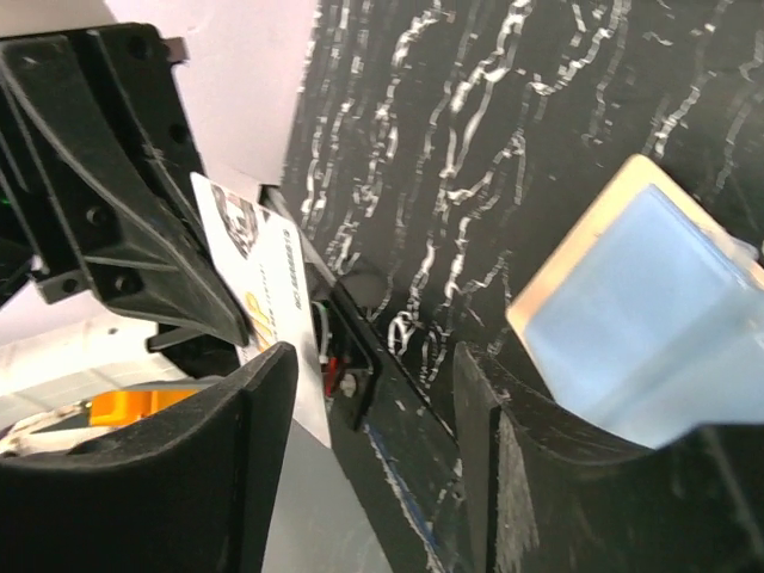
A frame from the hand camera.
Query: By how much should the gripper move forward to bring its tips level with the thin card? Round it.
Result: approximately 1 inch
